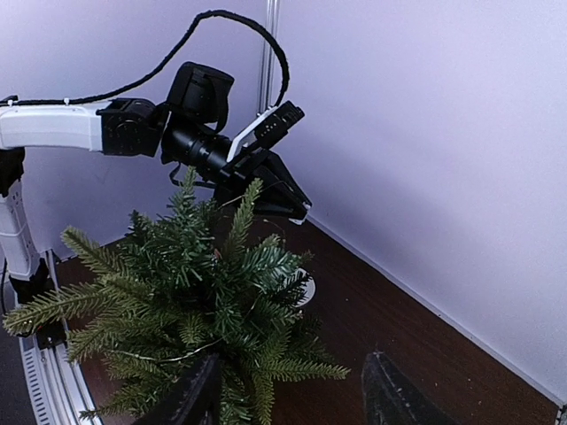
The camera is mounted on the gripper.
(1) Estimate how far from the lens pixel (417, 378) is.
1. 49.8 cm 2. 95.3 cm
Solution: 1
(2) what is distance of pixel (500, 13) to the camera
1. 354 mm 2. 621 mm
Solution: 1
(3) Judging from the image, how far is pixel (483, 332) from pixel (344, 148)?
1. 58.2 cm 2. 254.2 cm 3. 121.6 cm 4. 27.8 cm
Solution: 1
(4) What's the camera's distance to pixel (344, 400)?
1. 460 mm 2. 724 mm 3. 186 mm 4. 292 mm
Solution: 1
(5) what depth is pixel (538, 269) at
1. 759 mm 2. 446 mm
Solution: 2
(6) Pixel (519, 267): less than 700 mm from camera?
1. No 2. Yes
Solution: 2
